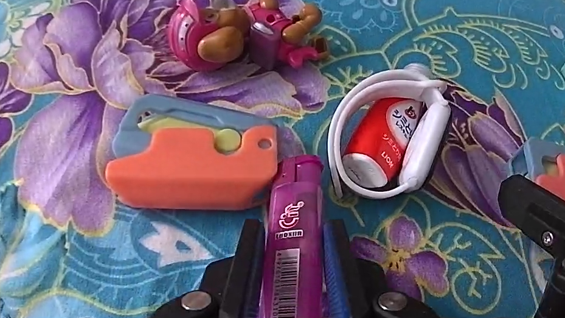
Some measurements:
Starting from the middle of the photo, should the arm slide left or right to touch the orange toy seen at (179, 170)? left
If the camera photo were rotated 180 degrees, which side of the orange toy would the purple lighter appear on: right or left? left
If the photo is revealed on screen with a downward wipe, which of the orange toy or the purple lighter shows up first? the orange toy
